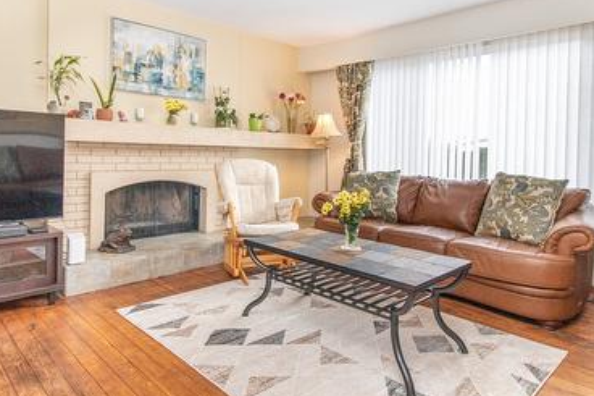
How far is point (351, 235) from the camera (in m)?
2.635
